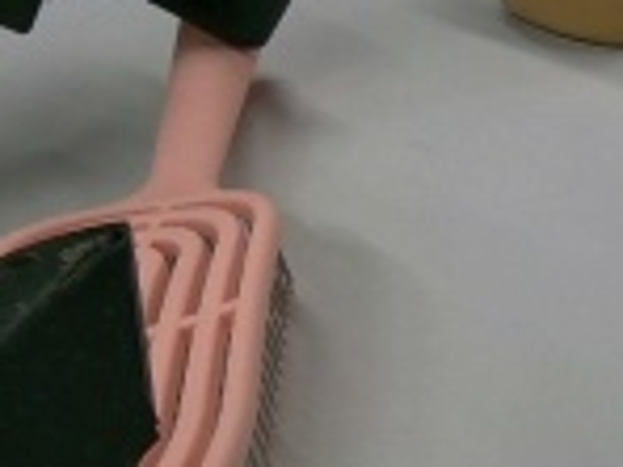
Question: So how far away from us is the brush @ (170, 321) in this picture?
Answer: 0.205 m

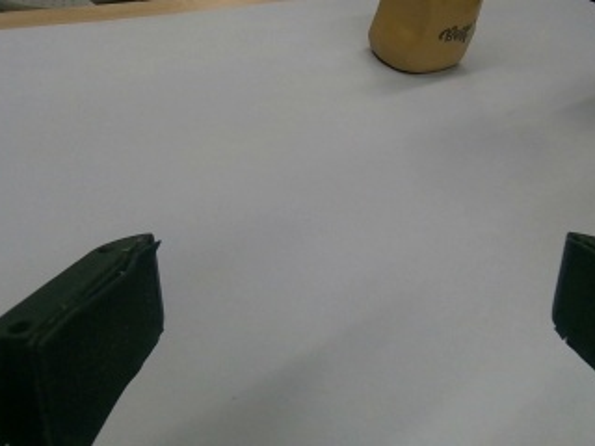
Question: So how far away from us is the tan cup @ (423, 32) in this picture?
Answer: 0.298 m

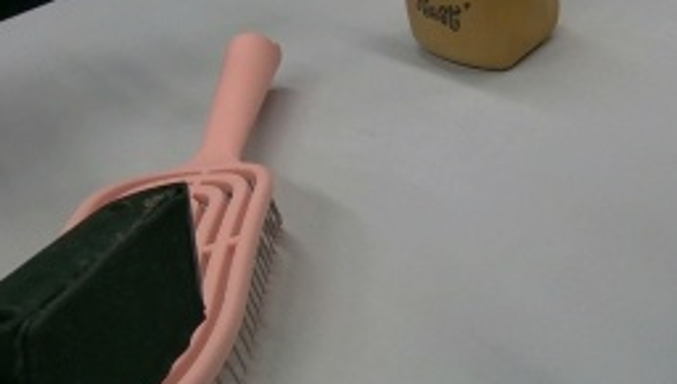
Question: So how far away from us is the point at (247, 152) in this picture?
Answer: 0.301 m

